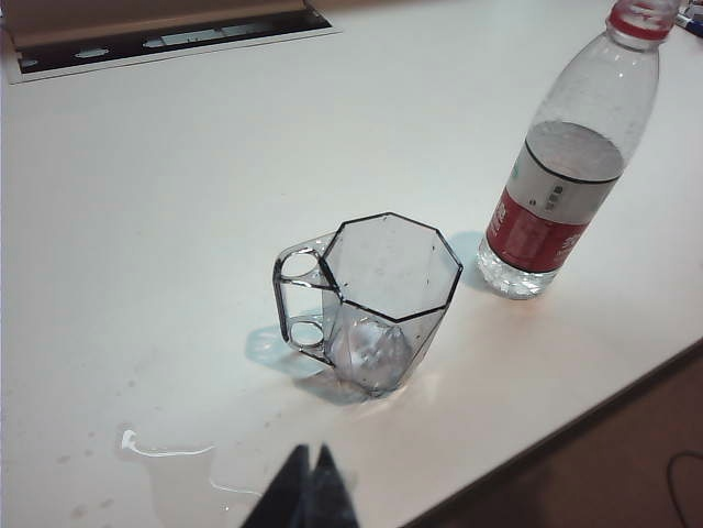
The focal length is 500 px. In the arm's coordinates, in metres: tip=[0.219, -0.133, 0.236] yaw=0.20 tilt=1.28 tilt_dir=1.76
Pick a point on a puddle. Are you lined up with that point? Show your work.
Puddle: at (166, 451)
Spot straight below the gripper: below the image
Gap right in the image: about -0.095 m
Gap up in the image: about 0.090 m
Image right, in the arm's axes = (cos(yaw), sin(yaw)) = (cos(0.20), sin(0.20)) = (0.980, 0.199)
Image up, in the arm's axes = (-sin(yaw), cos(yaw)) = (-0.199, 0.980)
Move = gap right * image right + gap up * image up = -0.095 * (0.980, 0.199) + 0.090 * (-0.199, 0.980) = (-0.111, 0.069) m
Goal = tip + move = (0.219, -0.133) + (-0.111, 0.069) = (0.108, -0.064) m
Distance to move = sqrt((-0.111)^2 + 0.069^2) = 0.131 m
Lined up (within 0.02 m)? 0.131 >= 0.02, so no
